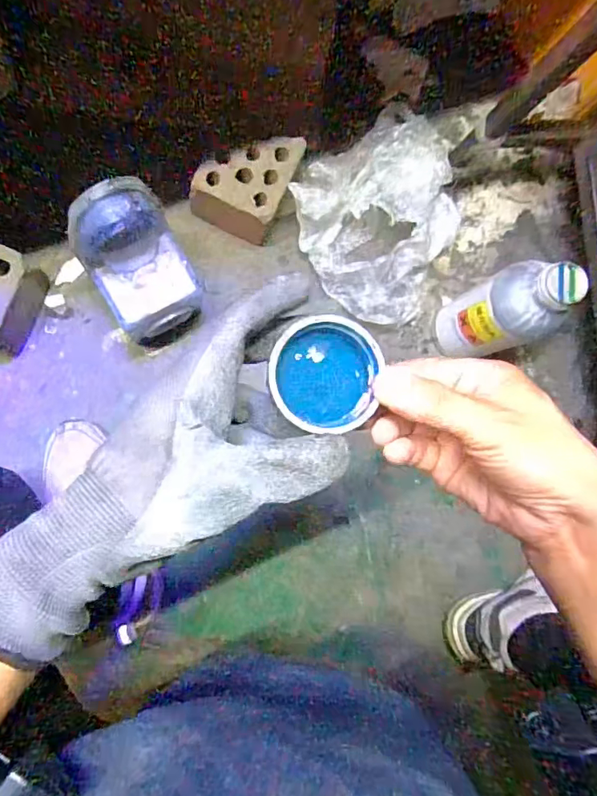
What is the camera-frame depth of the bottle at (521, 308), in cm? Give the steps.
Edge pixels: (437, 346), (585, 271)
Real size parallel to the image plane ≈ 19.8 cm
Apparent size = √((585 - 437)² + (346 - 271)²) = 166 px
Focal length ≈ 510 px
Depth = focal length × real size / apparent size = 510 × 19.8 / 166 = 60.8 cm
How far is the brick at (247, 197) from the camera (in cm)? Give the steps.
Edge pixels: (301, 136), (254, 244)
Real size parallel to the image plane ≈ 15.1 cm
Apparent size = √((301 - 254)² + (244 - 136)²) = 118 px
Depth = focal length × real size / apparent size = 510 × 15.1 / 118 = 65.3 cm
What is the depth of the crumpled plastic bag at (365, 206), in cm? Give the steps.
Edge pixels: (385, 113), (385, 325)
Real size parallel to the image plane ≈ 27.7 cm
Apparent size = 325 - 113 = 212 px
Depth = focal length × real size / apparent size = 510 × 27.7 / 212 = 66.6 cm
